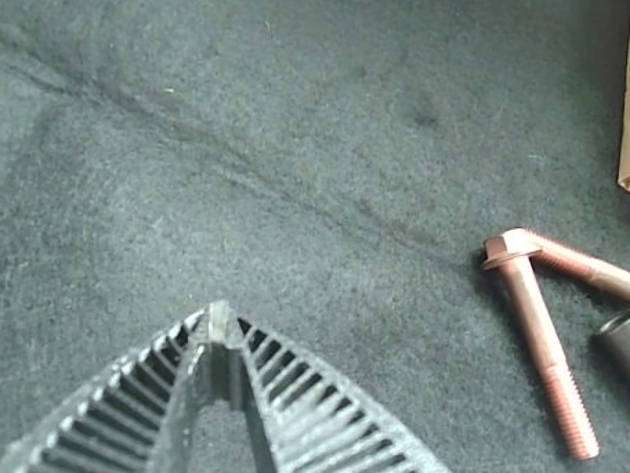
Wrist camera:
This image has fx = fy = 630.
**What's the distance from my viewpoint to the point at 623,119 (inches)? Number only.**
10.5

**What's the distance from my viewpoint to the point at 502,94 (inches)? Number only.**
9.8

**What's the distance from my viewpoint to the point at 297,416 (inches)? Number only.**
3.8

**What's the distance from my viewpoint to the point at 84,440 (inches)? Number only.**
3.4

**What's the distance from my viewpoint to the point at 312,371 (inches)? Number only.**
4.1

